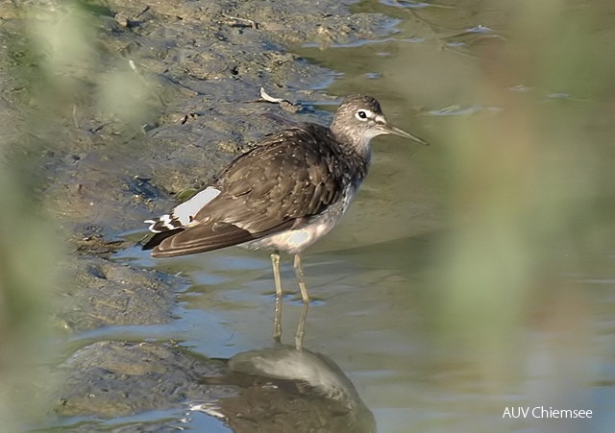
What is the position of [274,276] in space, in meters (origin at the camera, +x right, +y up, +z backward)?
(-0.21, -0.39, -7.44)

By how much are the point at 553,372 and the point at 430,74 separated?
27.5 ft

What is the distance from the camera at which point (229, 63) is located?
35.3 ft

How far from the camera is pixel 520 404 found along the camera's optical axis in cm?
521

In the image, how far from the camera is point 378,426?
5.36m

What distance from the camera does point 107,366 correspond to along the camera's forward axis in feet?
19.3

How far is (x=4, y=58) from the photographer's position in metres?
3.87

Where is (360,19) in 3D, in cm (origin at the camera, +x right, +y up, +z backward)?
(56, 206, -1205)

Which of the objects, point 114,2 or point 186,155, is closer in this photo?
point 186,155

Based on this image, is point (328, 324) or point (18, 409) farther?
point (328, 324)

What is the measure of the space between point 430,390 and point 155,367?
1426 millimetres

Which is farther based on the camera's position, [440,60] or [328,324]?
[440,60]

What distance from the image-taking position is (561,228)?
288 centimetres

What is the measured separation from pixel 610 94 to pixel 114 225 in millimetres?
3685

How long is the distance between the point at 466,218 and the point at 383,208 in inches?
214

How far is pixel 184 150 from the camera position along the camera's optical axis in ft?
30.2

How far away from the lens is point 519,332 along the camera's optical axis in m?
3.45

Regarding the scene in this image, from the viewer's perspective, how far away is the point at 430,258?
23.4 feet

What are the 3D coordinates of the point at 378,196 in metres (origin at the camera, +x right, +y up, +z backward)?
(0.53, 0.15, -8.59)

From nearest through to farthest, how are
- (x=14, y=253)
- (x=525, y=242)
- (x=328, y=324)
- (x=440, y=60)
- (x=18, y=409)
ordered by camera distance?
(x=525, y=242) < (x=14, y=253) < (x=18, y=409) < (x=328, y=324) < (x=440, y=60)

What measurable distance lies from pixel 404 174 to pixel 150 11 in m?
3.81

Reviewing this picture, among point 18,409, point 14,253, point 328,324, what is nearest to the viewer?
point 14,253

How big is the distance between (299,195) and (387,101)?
130 inches
